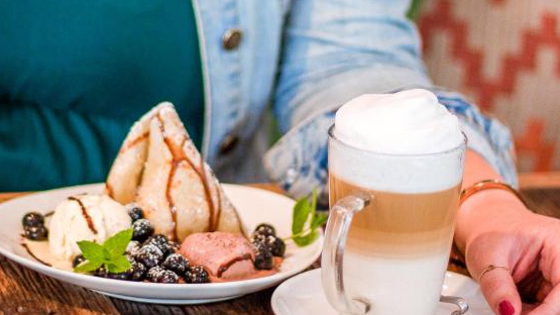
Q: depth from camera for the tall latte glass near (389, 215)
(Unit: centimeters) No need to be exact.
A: 106 centimeters
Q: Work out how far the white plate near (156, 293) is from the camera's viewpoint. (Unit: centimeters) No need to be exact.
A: 111 centimeters
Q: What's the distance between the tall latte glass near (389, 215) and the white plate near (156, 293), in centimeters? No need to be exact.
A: 16 centimeters
